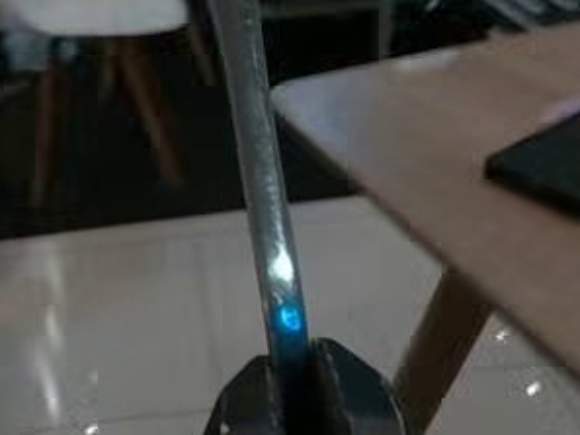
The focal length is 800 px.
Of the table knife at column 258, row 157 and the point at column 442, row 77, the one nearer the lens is the table knife at column 258, row 157.
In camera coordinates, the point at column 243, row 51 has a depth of 0.097m.
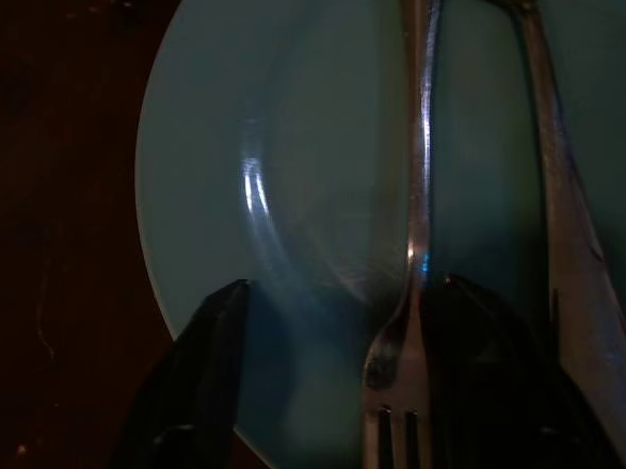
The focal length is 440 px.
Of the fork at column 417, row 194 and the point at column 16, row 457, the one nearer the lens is the fork at column 417, row 194.
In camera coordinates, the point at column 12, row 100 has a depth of 0.161m.
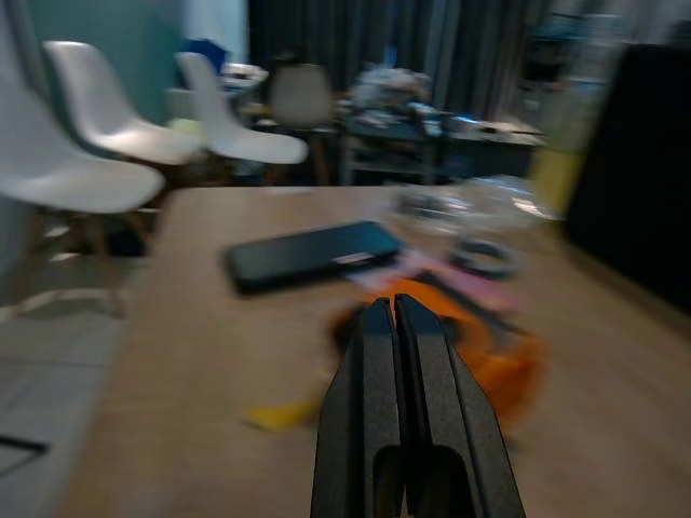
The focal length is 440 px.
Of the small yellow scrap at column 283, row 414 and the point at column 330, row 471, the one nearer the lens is the point at column 330, row 471.
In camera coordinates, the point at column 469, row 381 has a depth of 0.078m.
